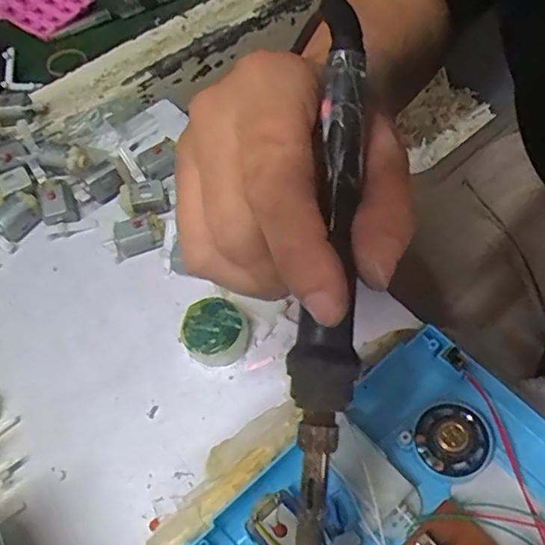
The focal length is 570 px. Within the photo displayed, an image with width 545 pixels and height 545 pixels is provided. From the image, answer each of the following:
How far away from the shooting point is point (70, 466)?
27.7 cm

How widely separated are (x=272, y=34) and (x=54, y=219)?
23.1 cm

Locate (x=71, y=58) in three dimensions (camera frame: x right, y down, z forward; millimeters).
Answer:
(-154, -165, 449)

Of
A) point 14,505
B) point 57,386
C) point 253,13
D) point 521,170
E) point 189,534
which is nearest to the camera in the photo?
point 189,534

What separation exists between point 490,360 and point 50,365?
258 millimetres

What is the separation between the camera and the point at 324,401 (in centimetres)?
17.1

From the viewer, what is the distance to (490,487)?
0.720ft

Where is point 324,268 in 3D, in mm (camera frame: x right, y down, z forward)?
(15, -1, 161)

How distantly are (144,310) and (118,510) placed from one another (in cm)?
10.4

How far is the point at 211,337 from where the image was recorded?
11.29 inches

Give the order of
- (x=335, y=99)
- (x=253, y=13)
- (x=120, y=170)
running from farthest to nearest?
1. (x=253, y=13)
2. (x=120, y=170)
3. (x=335, y=99)

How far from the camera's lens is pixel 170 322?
313 mm

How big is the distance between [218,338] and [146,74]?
22.2 cm

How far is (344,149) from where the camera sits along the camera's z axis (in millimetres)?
181

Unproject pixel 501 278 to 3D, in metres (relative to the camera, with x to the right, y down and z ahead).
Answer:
(0.152, 0.004, 0.375)

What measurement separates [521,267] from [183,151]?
0.852 ft

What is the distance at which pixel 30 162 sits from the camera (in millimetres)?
367

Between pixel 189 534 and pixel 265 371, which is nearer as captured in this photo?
pixel 189 534

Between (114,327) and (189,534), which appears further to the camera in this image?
(114,327)

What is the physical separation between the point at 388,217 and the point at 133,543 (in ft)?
0.613

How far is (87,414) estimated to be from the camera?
291 millimetres

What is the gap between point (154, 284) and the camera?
330 mm

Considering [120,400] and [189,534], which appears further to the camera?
[120,400]
